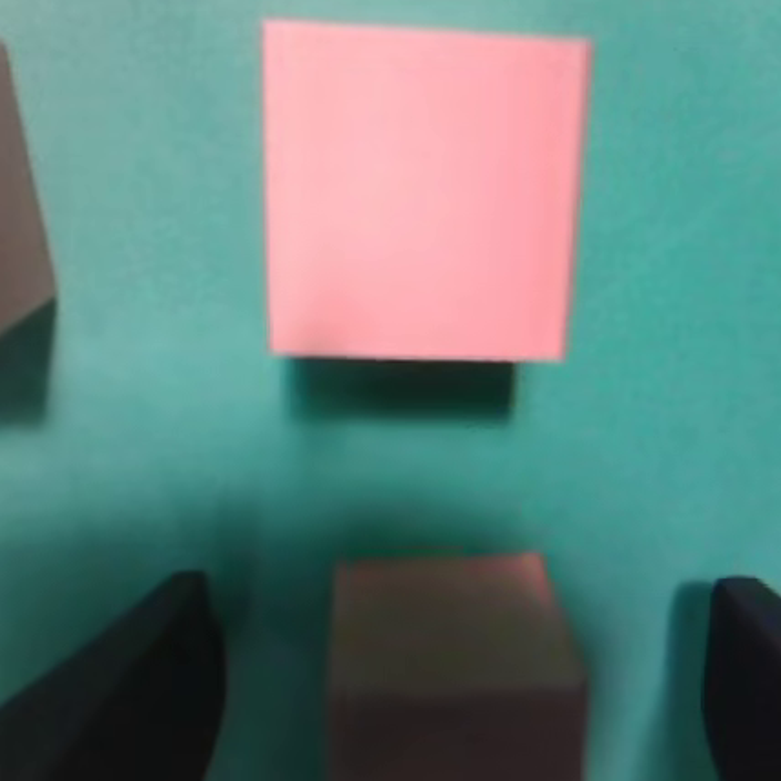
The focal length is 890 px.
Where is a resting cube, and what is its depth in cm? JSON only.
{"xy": [424, 146], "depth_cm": 8.4}
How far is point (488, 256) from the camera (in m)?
0.088
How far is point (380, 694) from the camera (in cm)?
10.3
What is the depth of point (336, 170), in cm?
8.4
